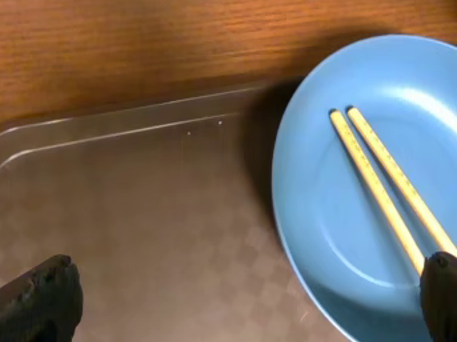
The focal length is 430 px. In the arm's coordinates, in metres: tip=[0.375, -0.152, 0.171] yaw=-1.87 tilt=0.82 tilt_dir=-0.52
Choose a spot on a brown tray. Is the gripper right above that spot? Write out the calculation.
Brown tray: pixel (127, 189)
Going straight down, the gripper lands at: (175, 275)
Error right in the image ≈ -0.033 m
Error up in the image ≈ 0.049 m
Image right, in the arm's axes = (cos(yaw), sin(yaw)) = (cos(-1.87), sin(-1.87)) = (-0.295, -0.956)
Image up, in the arm's axes = (-sin(yaw), cos(yaw)) = (0.956, -0.295)
Move = error right · image right + error up · image up = -0.033 · (-0.295, -0.956) + 0.049 · (0.956, -0.295) = (0.057, 0.017) m
Target = tip + move = (0.375, -0.152) + (0.057, 0.017) = (0.432, -0.135) m
Distance to move = √(0.057² + 0.017²) = 0.059 m
Lined up (within 0.02 m)? 0.059 ≥ 0.02, so no
